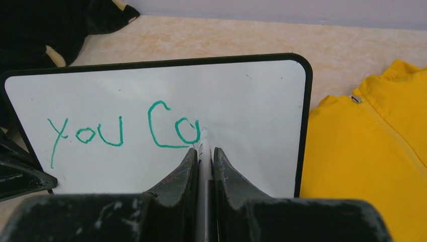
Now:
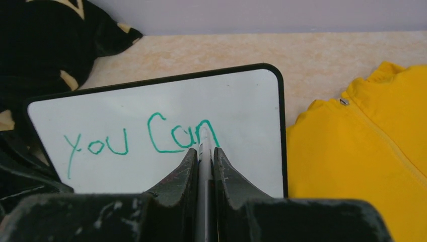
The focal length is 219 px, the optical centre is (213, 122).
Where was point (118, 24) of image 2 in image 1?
[113, 0]
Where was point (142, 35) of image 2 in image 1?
[139, 13]
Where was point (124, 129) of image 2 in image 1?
[120, 117]
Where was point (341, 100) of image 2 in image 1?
[353, 98]
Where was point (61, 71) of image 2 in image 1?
[47, 47]
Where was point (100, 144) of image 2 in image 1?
[90, 132]
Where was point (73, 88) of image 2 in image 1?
[60, 67]
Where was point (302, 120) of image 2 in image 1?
[315, 117]
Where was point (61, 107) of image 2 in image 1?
[45, 85]
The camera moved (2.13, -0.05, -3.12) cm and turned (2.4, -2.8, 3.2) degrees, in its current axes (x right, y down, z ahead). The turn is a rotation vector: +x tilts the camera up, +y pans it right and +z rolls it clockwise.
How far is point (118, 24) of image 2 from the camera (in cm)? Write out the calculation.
In image 1: (113, 0)
Lens distortion: small
With the camera's turn undone = (113, 0) rotated by (-2.4, 2.8, -3.2) degrees = (122, 19)
Disparity in y = 19 − 24 = -5 px, too small to triangulate
Depth ≈ 58.9 cm
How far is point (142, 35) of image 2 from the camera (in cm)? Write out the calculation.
In image 1: (139, 13)
Lens distortion: small
With the camera's turn undone = (139, 13) rotated by (-2.4, 2.8, -3.2) degrees = (147, 30)
Disparity in x = 147 − 142 = 5 px, too small to triangulate
Depth ≈ 61.0 cm
